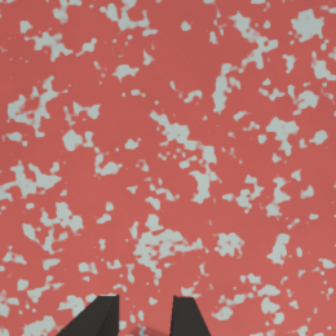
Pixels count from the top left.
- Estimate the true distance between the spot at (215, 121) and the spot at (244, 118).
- 0.5 inches
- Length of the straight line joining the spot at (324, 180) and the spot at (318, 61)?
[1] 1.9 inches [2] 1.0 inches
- 1
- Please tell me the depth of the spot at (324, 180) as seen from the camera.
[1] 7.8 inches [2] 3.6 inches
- 1
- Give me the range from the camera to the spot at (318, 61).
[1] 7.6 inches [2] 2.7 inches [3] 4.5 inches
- 1
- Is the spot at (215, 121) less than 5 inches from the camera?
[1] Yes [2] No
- 2
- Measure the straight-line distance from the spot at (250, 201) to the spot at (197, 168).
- 1.0 inches
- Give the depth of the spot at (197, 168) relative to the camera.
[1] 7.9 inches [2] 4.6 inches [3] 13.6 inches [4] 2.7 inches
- 1
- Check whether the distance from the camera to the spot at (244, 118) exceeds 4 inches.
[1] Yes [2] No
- 1
